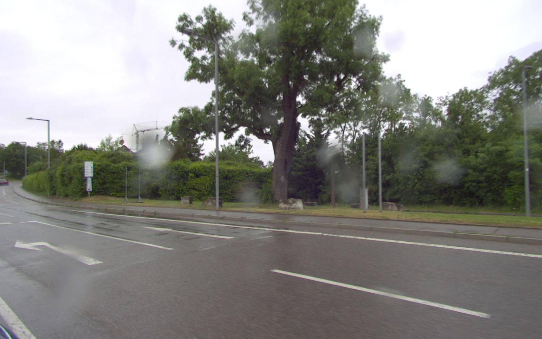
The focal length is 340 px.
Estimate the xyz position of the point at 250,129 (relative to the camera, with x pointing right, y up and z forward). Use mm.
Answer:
(-1240, 2392, 20780)

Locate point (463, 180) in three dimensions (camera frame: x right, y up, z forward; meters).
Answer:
(13.08, -0.72, 22.40)

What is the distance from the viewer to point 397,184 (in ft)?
97.3

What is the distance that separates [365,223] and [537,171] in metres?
16.0

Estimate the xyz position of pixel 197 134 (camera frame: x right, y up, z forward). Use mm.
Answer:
(-4321, 1993, 20105)

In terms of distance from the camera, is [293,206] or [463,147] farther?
[463,147]

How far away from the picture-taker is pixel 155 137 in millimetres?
33191

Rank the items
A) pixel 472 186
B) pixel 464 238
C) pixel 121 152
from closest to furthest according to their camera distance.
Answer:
pixel 464 238 → pixel 472 186 → pixel 121 152

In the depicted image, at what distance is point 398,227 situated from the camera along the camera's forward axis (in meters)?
9.09

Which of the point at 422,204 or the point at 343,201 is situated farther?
the point at 343,201

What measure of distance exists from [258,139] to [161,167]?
13621mm

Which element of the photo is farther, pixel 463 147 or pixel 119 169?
pixel 119 169

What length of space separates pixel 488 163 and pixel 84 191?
30.6 metres

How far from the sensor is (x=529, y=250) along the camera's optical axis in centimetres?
631

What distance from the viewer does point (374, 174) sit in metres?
32.5

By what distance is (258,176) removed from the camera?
3499 centimetres

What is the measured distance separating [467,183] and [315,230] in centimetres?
1771

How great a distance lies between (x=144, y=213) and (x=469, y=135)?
24.8 meters

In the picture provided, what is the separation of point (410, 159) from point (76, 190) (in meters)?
28.3

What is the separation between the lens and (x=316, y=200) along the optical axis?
43046 mm

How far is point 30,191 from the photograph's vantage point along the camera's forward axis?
182ft

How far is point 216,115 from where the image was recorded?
19289 millimetres

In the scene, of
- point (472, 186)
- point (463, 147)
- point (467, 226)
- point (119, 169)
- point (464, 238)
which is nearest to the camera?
point (464, 238)
